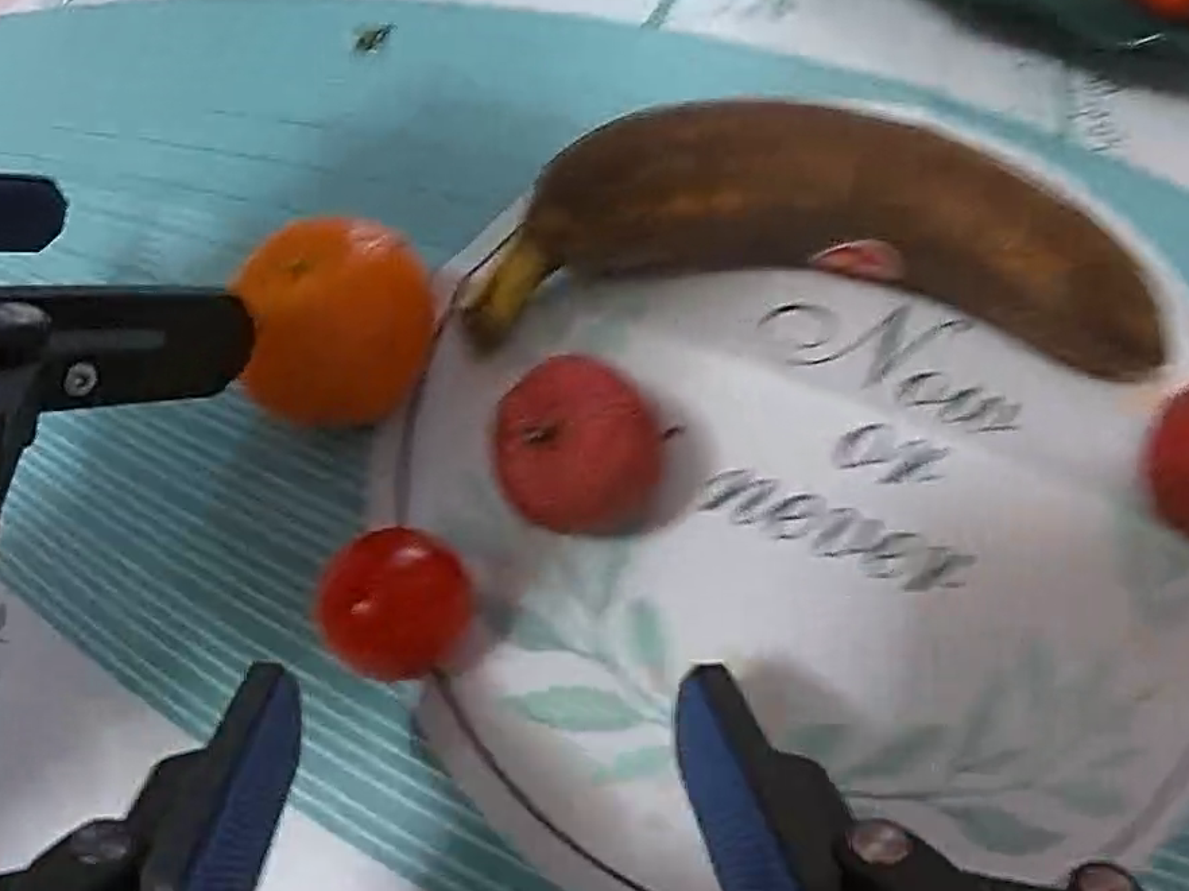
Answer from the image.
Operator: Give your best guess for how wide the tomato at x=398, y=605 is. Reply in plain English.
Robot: About 1.0 inches.
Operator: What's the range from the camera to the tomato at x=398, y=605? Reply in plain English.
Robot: Roughly 5.4 inches from the viewpoint.
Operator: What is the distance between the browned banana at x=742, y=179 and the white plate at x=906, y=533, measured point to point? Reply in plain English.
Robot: About 3.0 inches.
